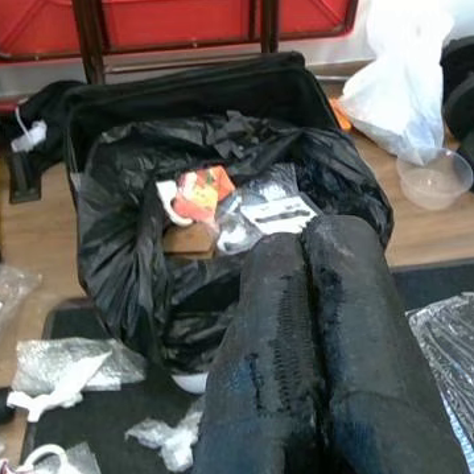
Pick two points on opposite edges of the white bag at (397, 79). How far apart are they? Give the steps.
Real size: about 33.6 cm
Edge pixels: (386, 149), (409, 11)
Size in the image = sqrt((409 - 386)^2 + (149 - 11)^2) = 140 px
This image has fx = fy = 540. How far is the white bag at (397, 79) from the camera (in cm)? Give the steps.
Distance = focal length * real size / size in the image = 540 * 33.6 / 140 = 129.6 cm
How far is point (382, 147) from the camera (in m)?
1.303
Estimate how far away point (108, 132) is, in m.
0.921
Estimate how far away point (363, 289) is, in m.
0.074
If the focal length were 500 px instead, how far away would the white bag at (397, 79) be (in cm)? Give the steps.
Distance = focal length * real size / size in the image = 500 * 33.6 / 140 = 120.0 cm
